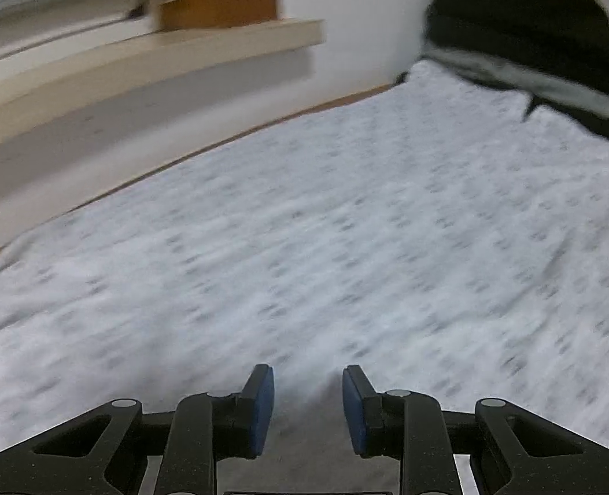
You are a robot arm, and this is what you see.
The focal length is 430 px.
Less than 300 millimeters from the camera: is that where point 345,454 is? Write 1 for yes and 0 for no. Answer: 1
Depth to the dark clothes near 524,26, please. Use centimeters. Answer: The depth is 52.3 centimeters.
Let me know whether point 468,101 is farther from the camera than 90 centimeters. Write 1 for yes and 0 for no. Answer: 0
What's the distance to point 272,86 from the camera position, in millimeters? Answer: Depth: 454 millimeters.
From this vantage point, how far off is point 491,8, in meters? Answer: About 0.542 meters from the camera.
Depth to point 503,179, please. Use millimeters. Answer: That's 344 millimeters.
